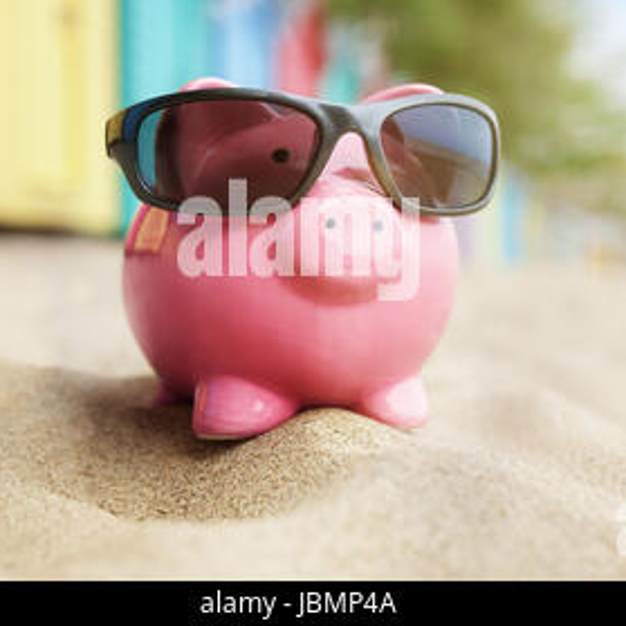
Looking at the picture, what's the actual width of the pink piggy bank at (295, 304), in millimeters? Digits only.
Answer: 114
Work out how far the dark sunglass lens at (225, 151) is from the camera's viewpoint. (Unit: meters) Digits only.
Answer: 0.386
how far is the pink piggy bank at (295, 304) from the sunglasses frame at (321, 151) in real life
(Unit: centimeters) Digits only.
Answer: 5.3
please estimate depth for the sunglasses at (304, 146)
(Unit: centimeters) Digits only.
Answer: 38.1
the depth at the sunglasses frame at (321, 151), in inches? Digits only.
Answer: 14.8
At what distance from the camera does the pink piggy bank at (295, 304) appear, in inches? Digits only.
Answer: 14.8
